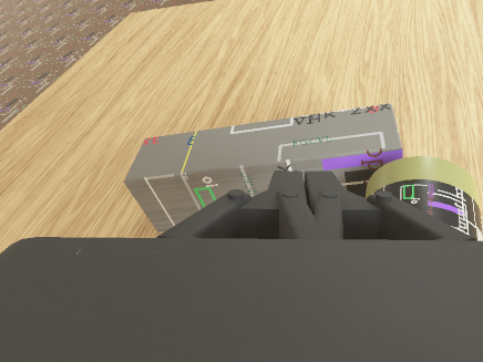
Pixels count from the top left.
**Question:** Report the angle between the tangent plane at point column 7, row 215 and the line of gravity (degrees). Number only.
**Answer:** 90

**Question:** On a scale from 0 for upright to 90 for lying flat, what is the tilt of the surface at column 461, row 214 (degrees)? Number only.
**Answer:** 53

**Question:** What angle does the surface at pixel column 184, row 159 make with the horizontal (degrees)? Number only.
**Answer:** 0

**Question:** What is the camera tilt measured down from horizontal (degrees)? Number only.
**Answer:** 41

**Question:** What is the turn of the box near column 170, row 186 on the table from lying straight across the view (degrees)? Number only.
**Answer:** 8

